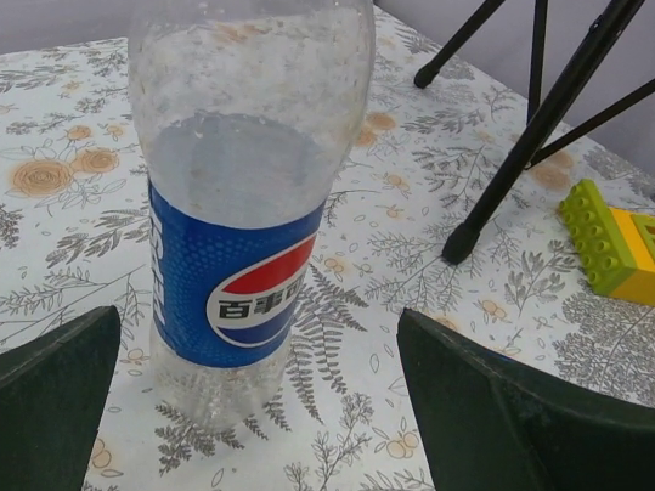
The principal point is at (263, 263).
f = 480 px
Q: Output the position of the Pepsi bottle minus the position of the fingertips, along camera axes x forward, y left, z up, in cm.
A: (-2.7, 0.8, 4.1)
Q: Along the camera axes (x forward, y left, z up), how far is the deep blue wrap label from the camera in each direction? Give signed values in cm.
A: (14.9, 1.1, -0.6)
